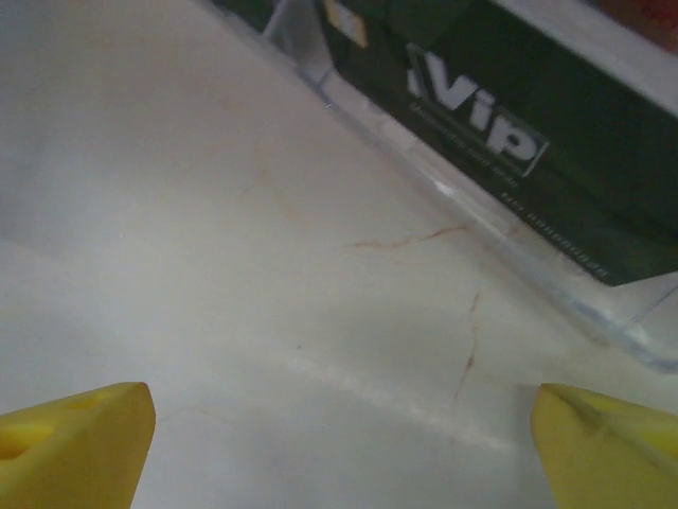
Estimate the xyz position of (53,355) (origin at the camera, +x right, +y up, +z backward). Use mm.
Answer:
(-130, -46, -188)

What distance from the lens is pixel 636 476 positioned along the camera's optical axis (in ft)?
0.21

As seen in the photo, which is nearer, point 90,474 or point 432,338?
point 90,474

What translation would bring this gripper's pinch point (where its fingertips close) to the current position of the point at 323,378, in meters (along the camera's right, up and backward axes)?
(-0.005, -0.004, -0.033)

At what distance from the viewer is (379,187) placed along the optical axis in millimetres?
114

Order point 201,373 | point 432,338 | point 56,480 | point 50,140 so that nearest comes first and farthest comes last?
point 56,480 < point 432,338 < point 201,373 < point 50,140

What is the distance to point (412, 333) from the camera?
11.4cm

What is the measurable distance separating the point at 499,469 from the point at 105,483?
0.300 feet

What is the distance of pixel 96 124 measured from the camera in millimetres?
161

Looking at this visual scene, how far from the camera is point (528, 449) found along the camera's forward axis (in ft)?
0.34

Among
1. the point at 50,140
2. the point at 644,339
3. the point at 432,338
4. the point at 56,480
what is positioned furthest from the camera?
the point at 50,140

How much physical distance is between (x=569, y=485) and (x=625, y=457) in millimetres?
20

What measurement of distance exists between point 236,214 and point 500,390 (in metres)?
0.09

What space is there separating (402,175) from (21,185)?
0.581 ft

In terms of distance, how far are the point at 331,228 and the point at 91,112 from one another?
0.372 ft

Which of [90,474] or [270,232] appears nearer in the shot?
[90,474]

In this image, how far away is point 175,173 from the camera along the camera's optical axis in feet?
0.48

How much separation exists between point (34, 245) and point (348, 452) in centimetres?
16.6

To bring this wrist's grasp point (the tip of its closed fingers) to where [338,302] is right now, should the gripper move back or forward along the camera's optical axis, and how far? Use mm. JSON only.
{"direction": "forward", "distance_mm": 29}

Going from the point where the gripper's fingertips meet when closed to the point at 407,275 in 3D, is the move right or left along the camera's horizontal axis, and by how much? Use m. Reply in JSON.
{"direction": "right", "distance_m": 0.018}

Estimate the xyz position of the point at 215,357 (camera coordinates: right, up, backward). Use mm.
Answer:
(-43, -36, -146)

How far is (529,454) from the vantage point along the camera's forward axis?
0.340 feet

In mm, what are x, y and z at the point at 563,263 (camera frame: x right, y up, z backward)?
(53, -2, -96)

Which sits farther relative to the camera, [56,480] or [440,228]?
[440,228]

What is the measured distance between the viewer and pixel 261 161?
13.0cm

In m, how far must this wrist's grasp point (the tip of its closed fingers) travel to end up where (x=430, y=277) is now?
0.04

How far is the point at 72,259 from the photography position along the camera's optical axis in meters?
0.18
